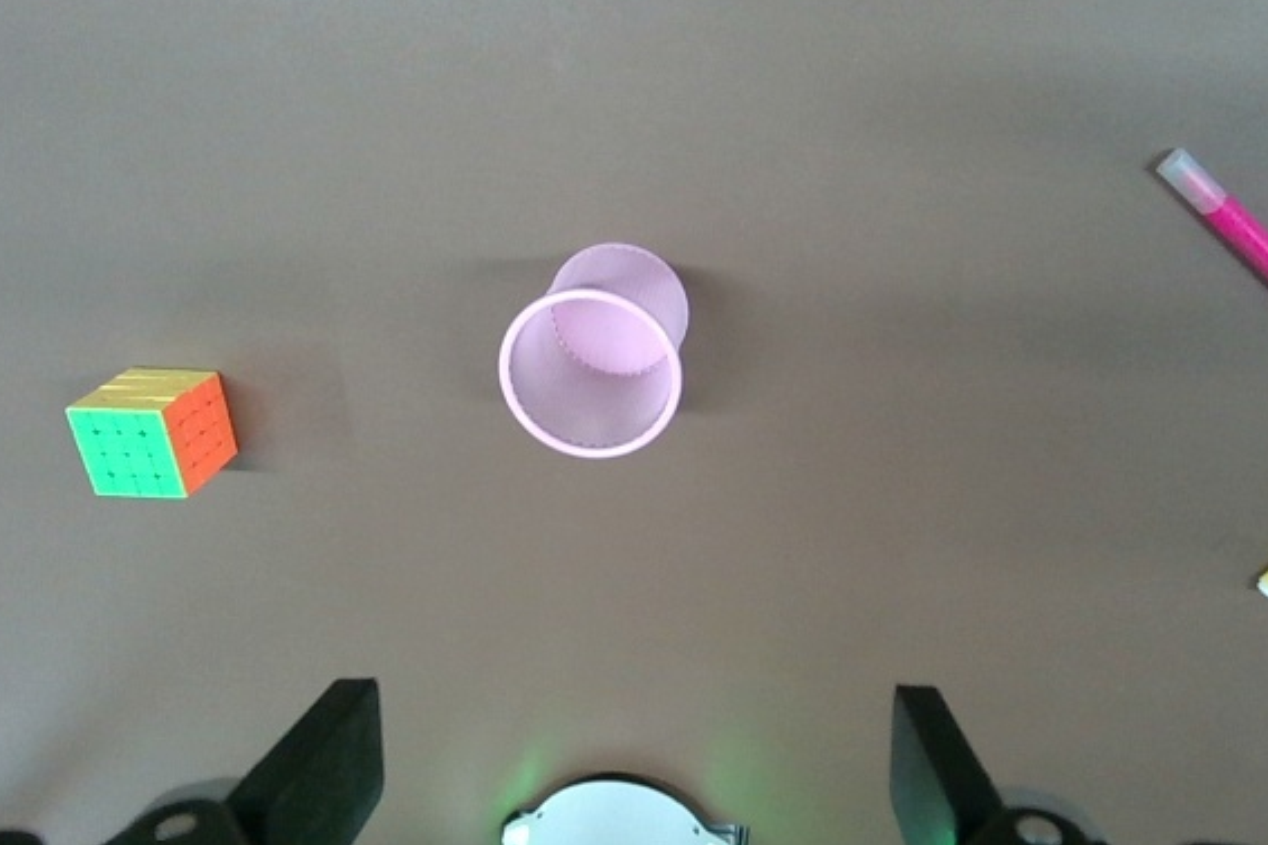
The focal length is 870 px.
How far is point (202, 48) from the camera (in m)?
0.462
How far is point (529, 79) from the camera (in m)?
0.456
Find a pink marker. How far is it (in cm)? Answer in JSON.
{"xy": [1251, 240], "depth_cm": 45.6}
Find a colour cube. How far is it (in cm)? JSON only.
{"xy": [153, 433], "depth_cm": 50.3}
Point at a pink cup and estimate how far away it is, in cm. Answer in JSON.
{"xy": [594, 353], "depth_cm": 51.7}
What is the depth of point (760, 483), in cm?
55.1
